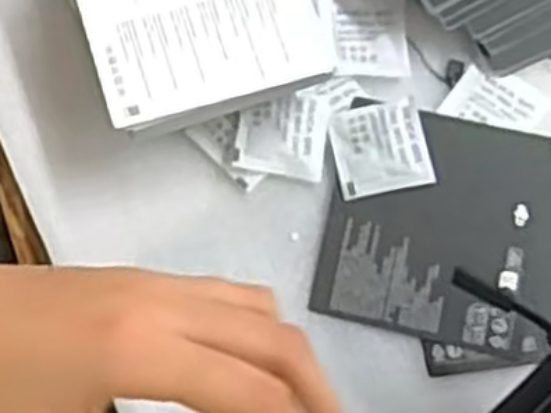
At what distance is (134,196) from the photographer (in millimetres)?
417

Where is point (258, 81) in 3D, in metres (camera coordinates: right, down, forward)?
(-0.008, -0.051, 0.393)

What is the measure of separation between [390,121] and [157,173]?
0.105 m

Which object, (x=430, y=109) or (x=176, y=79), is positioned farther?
(x=430, y=109)

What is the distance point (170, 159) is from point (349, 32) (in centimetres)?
10.2

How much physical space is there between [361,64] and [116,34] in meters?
0.116

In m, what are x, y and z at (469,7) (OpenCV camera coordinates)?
(0.086, -0.089, 0.439)

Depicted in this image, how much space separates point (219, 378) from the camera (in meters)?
0.274

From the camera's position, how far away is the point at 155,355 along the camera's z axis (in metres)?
0.271

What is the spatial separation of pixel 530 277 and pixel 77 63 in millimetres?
221

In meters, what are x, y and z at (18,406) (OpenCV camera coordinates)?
(-0.075, 0.058, 0.274)

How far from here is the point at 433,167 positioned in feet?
1.404

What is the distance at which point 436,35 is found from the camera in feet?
1.483

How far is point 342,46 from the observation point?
1.450 feet

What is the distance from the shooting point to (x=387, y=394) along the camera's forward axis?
0.404 m

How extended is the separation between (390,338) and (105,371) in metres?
0.169

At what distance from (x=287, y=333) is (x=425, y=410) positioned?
12.9cm

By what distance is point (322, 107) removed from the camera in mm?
434

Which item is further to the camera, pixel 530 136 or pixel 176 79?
pixel 530 136

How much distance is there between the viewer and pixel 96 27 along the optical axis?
391 mm
